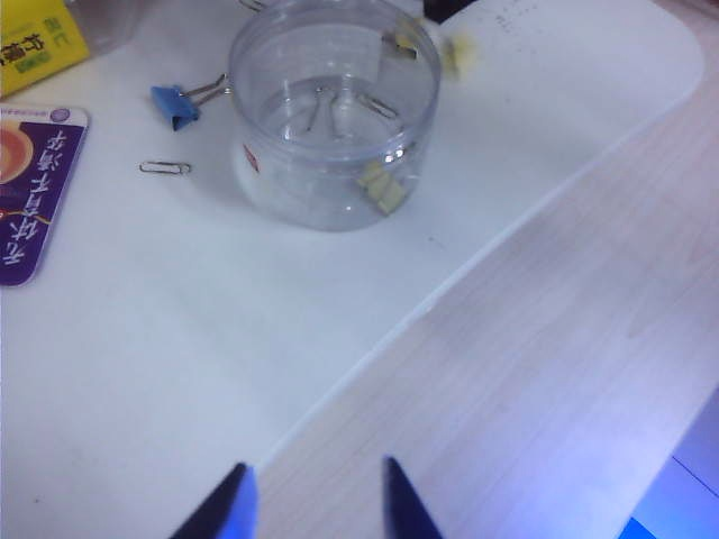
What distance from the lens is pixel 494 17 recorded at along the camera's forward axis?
347 mm

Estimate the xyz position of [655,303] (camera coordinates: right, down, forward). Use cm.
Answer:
(18.7, 2.1, 33.5)

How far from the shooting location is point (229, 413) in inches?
9.22

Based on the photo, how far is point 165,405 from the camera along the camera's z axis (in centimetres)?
23.4

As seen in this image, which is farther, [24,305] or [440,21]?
[440,21]

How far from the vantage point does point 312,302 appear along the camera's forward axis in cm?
25.8

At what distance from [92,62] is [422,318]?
0.839 ft

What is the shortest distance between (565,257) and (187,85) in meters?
0.27

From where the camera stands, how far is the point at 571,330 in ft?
1.06

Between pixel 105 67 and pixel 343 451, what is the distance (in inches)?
10.56

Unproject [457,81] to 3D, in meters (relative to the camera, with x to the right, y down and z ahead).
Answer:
(0.056, -0.120, 0.322)

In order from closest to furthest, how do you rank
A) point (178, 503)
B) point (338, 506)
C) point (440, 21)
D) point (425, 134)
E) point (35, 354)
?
1. point (178, 503)
2. point (35, 354)
3. point (338, 506)
4. point (425, 134)
5. point (440, 21)

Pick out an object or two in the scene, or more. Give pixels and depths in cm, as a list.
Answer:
- purple card [34, 184]: 27.0 cm
- tiny paper clip [166, 168]: 28.4 cm
- yellow clip [382, 186]: 28.8 cm
- blue clip [173, 106]: 29.2 cm

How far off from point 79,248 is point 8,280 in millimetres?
34

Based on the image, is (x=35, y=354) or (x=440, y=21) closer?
(x=35, y=354)

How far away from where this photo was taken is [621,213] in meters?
0.36

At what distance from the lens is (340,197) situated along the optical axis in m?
0.28

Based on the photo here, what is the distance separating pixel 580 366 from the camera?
1.032ft
